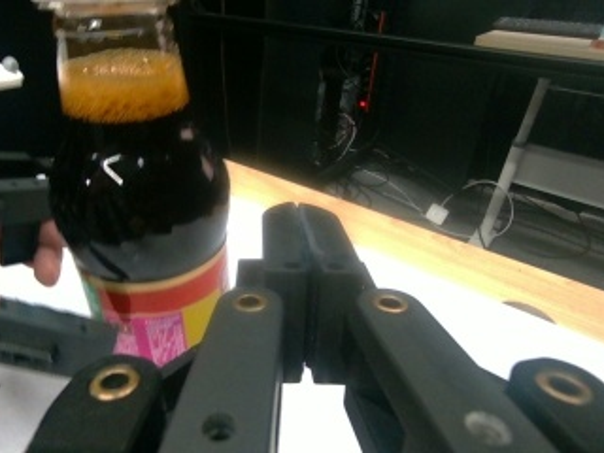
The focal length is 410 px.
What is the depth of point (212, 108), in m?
1.393
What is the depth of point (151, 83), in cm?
11.8
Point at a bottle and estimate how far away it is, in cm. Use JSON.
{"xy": [138, 174], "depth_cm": 12.3}
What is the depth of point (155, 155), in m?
0.124
